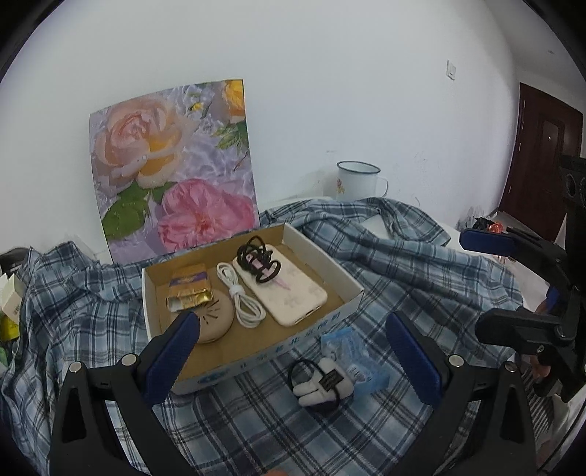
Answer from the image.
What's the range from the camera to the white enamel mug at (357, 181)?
Around 477 millimetres
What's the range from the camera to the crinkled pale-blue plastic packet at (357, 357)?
Around 195 millimetres
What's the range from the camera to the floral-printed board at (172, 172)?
Around 328 millimetres
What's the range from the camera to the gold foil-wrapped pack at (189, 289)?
Around 240 millimetres
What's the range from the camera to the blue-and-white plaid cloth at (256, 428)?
Around 156 millimetres
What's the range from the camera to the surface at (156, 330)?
Around 213 millimetres
